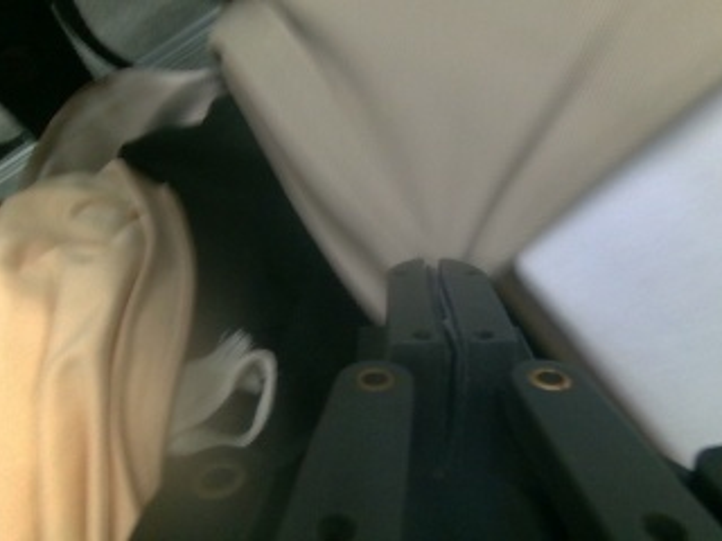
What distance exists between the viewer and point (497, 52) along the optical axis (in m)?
0.136

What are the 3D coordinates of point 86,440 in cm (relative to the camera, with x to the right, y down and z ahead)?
(-8.3, 5.2, 15.2)

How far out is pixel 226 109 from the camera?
0.292 metres

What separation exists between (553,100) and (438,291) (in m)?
0.063

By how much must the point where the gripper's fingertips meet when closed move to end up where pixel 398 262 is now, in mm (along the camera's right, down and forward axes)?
(-6, -8, 4)

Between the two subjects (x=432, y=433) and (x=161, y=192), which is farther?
(x=161, y=192)

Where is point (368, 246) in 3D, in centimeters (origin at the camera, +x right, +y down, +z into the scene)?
(0.2, -0.6, 12.2)

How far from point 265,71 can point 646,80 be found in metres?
0.099

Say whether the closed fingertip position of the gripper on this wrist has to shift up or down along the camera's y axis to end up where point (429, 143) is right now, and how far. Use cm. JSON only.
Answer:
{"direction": "up", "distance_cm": 4.0}

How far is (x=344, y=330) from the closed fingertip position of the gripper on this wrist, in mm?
79

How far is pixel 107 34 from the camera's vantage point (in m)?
1.383

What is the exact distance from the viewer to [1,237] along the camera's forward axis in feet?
0.712

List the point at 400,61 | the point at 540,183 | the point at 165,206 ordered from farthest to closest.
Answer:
the point at 165,206 > the point at 400,61 > the point at 540,183

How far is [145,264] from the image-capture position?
0.192m

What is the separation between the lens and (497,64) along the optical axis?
0.134m

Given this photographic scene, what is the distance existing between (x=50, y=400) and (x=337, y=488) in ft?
0.466

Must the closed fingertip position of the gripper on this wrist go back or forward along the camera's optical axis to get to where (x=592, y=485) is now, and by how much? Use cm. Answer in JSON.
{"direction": "back", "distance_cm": 6.2}

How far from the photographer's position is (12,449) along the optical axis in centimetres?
15.4

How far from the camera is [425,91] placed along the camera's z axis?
136mm

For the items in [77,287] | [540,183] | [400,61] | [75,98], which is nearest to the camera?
[540,183]

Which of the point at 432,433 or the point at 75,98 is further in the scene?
the point at 75,98

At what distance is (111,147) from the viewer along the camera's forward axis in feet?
1.060

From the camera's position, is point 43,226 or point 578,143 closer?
point 578,143

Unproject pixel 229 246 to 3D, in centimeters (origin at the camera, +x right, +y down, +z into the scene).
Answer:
(-5.9, -1.1, 22.5)

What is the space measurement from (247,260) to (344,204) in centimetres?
10.3

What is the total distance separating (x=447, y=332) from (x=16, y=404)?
0.150m

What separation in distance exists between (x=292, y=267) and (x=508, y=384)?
0.150 metres
